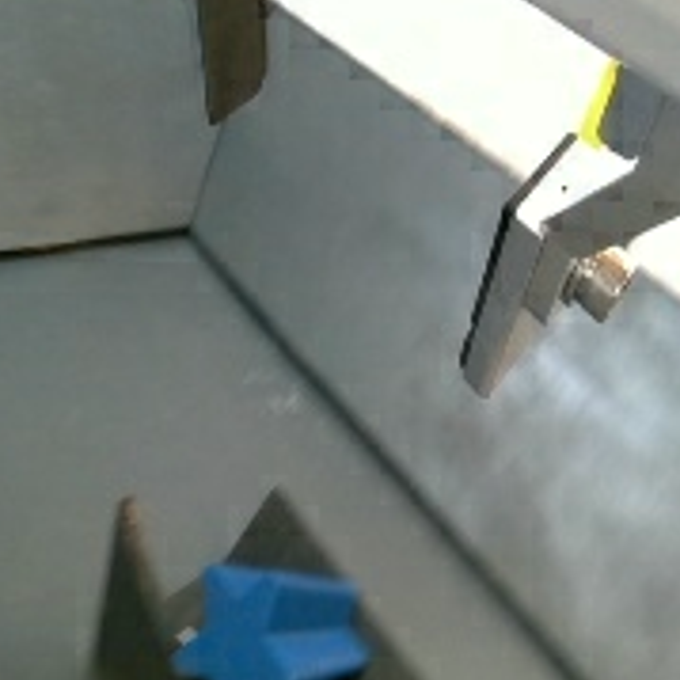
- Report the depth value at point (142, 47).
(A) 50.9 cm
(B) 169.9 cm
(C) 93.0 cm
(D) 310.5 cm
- (A) 50.9 cm
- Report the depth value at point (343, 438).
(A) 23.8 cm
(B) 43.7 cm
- (B) 43.7 cm
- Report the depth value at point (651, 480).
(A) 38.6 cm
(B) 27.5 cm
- (A) 38.6 cm
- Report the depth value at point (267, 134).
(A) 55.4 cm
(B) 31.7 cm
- (A) 55.4 cm
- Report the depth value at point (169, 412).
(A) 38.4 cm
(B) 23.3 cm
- (A) 38.4 cm
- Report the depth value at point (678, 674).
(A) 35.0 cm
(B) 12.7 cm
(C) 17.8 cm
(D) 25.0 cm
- (A) 35.0 cm
